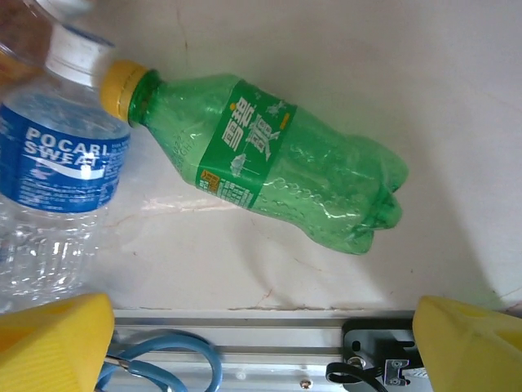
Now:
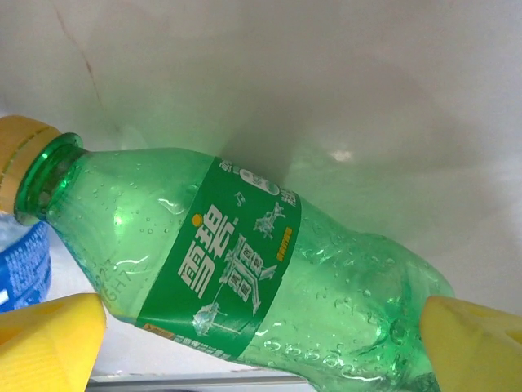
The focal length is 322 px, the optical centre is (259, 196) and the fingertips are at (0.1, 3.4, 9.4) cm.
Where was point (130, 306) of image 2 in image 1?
[194, 159]
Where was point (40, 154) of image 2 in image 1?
[138, 83]
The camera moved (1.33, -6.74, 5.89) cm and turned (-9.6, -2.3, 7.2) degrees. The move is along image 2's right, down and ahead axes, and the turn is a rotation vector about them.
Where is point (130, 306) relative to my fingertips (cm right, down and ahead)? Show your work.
Same point in image 1: (194, 159)
Lens distortion: small
Corrected for the turn = (194, 159) rotated by (9.6, 2.3, -7.2) degrees = (198, 111)
Parallax in y = 111 - 306 = -195 px
Pixels from centre = 111 - 196 = -85 px
Depth = (focal length * move down - pixels from centre * move ahead) / parallax = (322 * (-6.74) - (-85) * 5.89) / (-195) = (-2170.28 - (-500.65)) / (-195) = -1669.63 / (-195) = 8.6 cm
Right of the camera = (x - centre x) * depth / focal length = (130 - 259) * 8.6 / 322 = -3.4 cm
Down from the camera = (y - centre y) * depth / focal length = (306 - 196) * 8.6 / 322 = 2.9 cm
From the fingertips = (right, down, depth) - fingertips = (-3.4, 2.9, 8.6) - (0.1, 3.4, 9.4) = (-3.5, -0.5, -0.8) cm
Is that point where the fingertips would close? maybe
